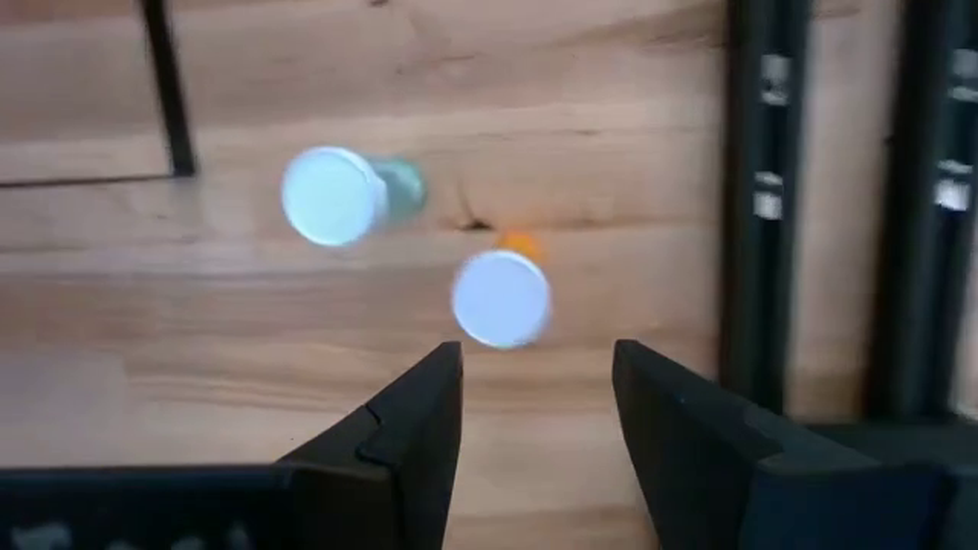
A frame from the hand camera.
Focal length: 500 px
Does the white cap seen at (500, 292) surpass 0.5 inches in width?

yes

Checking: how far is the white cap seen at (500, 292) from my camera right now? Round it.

Estimated at 5 inches.

